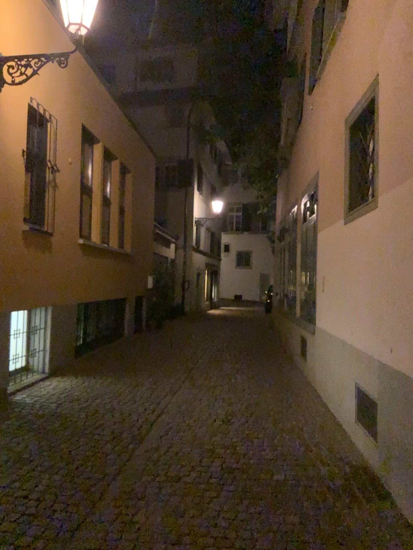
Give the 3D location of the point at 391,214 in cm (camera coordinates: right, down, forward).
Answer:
(134, -39, 332)

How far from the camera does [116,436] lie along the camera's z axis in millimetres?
4336

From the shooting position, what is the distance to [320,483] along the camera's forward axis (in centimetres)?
339

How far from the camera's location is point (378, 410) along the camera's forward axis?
3.55m

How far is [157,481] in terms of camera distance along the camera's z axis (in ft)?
11.3

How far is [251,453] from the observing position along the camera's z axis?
3.97 metres

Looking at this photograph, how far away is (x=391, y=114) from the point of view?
3428 mm

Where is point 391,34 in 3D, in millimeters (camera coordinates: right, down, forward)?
(1370, -1732, 3396)

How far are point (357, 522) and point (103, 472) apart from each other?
1.86 metres

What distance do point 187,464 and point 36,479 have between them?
45.3 inches

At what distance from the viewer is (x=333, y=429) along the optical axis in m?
4.58

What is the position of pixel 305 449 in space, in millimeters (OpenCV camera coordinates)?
(881, 1591, 4066)

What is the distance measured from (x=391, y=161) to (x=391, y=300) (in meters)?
1.04

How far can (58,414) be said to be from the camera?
4.81 metres

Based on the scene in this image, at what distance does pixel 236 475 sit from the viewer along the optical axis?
3.55m
